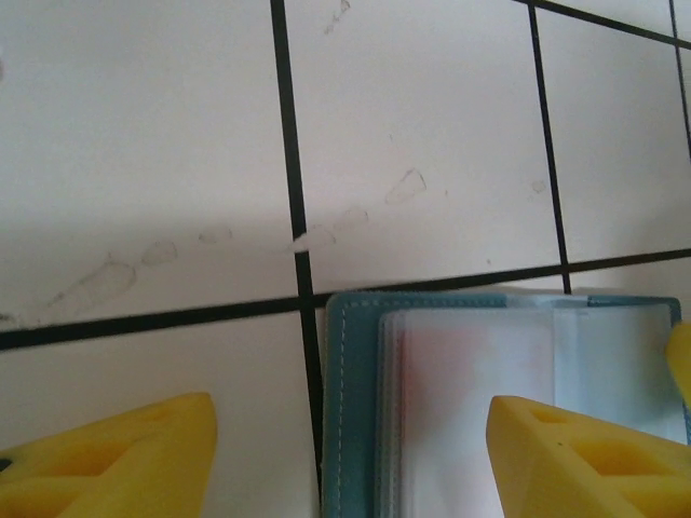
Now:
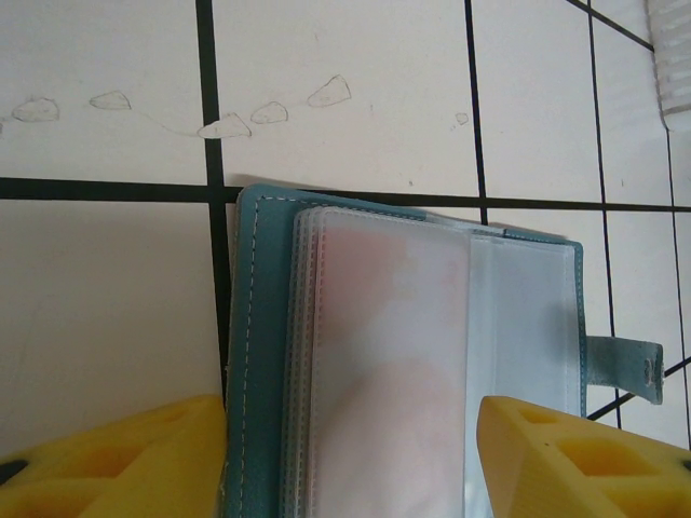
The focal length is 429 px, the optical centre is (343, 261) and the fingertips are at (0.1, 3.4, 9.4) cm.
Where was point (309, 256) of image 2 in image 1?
[394, 358]
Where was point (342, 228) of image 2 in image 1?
[424, 328]
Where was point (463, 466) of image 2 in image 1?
out of view
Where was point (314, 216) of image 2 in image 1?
[397, 319]
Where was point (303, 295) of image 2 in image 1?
[390, 395]
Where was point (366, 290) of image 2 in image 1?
[450, 386]
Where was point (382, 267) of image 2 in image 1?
[465, 361]
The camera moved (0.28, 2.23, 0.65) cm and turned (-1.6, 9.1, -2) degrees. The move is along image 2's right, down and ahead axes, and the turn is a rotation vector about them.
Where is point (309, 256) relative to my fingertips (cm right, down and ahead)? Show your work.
In image 1: (394, 358)
Lens distortion: small
With the camera's turn undone = (394, 358) rotated by (1.6, -9.1, 2) degrees = (322, 345)
Shift in y = 345 - 256 = 89 px
Pixels from centre = 345 - 261 = 84 px
Depth = (focal length * move down - pixels from centre * move ahead) / shift = (429 * 2.23 - 84 * 0.65) / 89 = (956.67 - 54.6) / 89 = 902.07 / 89 = 10.1 cm
Right of the camera = (x - centre x) * depth / focal length = (309 - 343) * 10.1 / 429 = -0.8 cm
Down from the camera = (y - centre y) * depth / focal length = (256 - 261) * 10.1 / 429 = -0.1 cm
From the fingertips = (right, down, depth) - fingertips = (-0.8, -0.1, 10.1) - (0.1, 3.4, 9.4) = (-0.9, -3.5, 0.7) cm
Between the fingers? no
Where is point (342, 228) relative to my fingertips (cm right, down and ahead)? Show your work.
In image 1: (424, 328)
Lens distortion: small
With the camera's turn undone = (424, 328) rotated by (1.6, -9.1, 2) degrees = (353, 316)
Shift in y = 316 - 228 = 88 px
Pixels from centre = 316 - 261 = 55 px
Depth = (focal length * move down - pixels from centre * move ahead) / shift = (429 * 2.23 - 55 * 0.65) / 88 = (956.67 - 35.75) / 88 = 920.92 / 88 = 10.5 cm
Right of the camera = (x - centre x) * depth / focal length = (342 - 343) * 10.5 / 429 = 0.0 cm
Down from the camera = (y - centre y) * depth / focal length = (228 - 261) * 10.5 / 429 = -0.8 cm
From the fingertips = (right, down, depth) - fingertips = (0.0, -0.8, 10.5) - (0.1, 3.4, 9.4) = (-0.1, -4.2, 1.1) cm
Between the fingers? no
